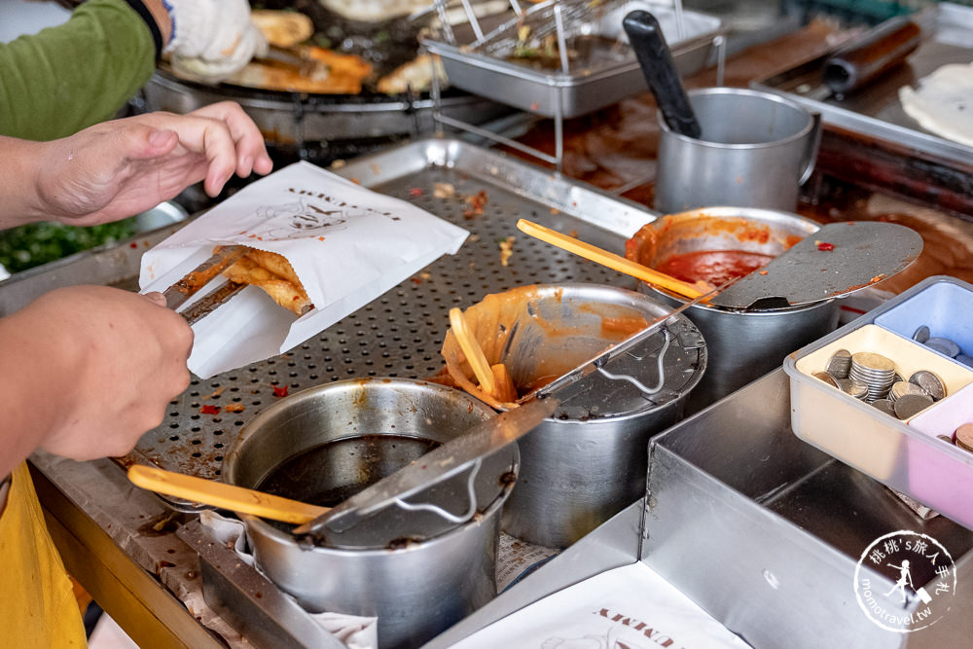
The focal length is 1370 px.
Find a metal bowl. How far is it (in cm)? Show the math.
Location: (589, 409)
Edges: (573, 541), (591, 284)
Size in pixels = √((591 - 573)² + (541 - 284)²) = 258 px
Real size ≈ 14.7 cm
Distance from the camera = focal length · real size / size in pixels = 1370 · 14.7 / 258 = 78.1 cm
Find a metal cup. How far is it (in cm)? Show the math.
Location: (738, 152)
Edges: (657, 177), (820, 128)
Size in pixels = √((820 - 657)² + (177 - 128)²) = 170 px
Real size ≈ 12.8 cm
Distance from the camera = focal length · real size / size in pixels = 1370 · 12.8 / 170 = 103.2 cm
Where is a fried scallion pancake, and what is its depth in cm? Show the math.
Location: (301, 82)
Edges: (227, 79), (371, 71)
Size in pixels = √((371 - 227)² + (79 - 71)²) = 144 px
Real size ≈ 14.4 cm
Distance from the camera = focal length · real size / size in pixels = 1370 · 14.4 / 144 = 137.0 cm
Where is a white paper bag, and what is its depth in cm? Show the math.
Location: (317, 249)
Edges: (142, 290), (466, 232)
Size in pixels = √((466 - 142)² + (290 - 232)²) = 329 px
Real size ≈ 21.5 cm
Distance from the camera = focal length · real size / size in pixels = 1370 · 21.5 / 329 = 89.5 cm
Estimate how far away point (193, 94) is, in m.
1.261
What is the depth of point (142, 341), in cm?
68.3
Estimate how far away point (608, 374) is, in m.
0.777
